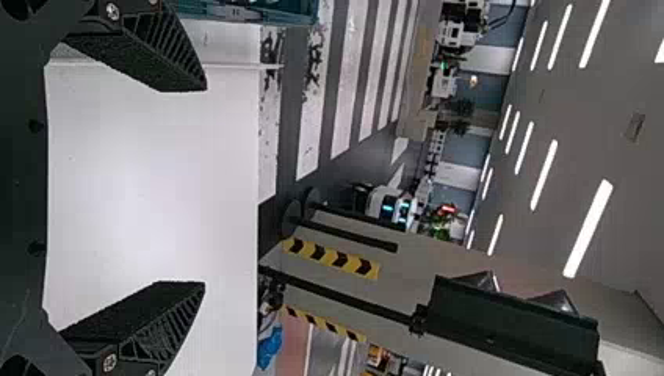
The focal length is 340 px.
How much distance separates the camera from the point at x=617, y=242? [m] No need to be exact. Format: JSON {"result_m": 3.04}
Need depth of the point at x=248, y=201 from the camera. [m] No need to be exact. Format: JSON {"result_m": 0.67}
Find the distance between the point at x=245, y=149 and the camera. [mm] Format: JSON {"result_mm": 614}
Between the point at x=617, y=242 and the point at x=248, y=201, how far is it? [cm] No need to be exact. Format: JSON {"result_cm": 366}
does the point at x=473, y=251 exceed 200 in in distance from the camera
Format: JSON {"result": false}
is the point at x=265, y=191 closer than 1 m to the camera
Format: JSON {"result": false}
